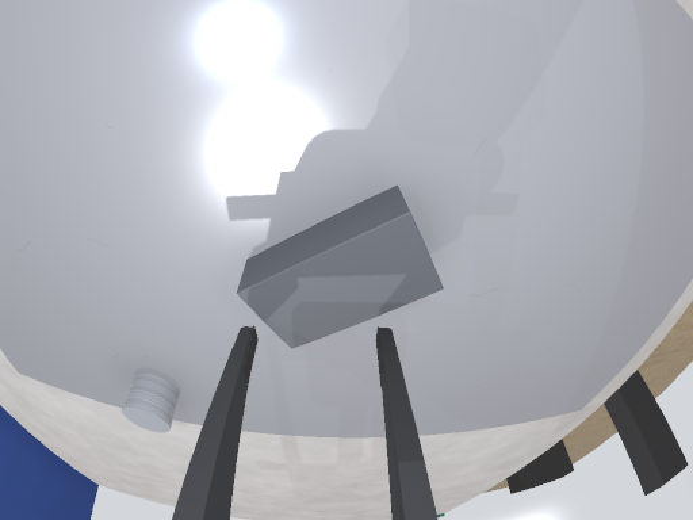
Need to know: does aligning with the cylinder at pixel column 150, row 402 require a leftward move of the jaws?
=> yes
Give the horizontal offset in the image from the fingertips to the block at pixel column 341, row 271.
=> Should be 11 mm to the right.
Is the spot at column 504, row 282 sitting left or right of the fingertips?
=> For the spot at column 504, row 282, it's right.
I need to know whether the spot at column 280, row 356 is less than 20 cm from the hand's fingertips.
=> yes
